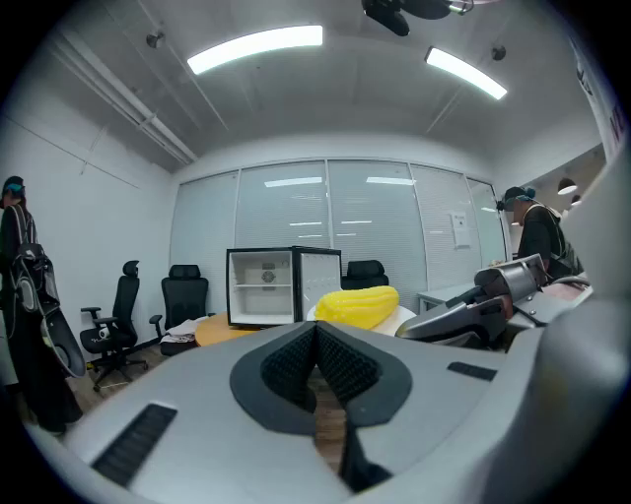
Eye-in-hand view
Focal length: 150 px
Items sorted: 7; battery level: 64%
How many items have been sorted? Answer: 7 items have been sorted.
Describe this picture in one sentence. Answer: A wide-angle view from a gripper shows an office-like room with a yellow corn-like object on a white plate, a small open cabinet or fridge, black office chairs and people near the sides.
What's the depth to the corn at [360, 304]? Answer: 0.17 metres.
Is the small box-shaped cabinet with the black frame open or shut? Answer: Open
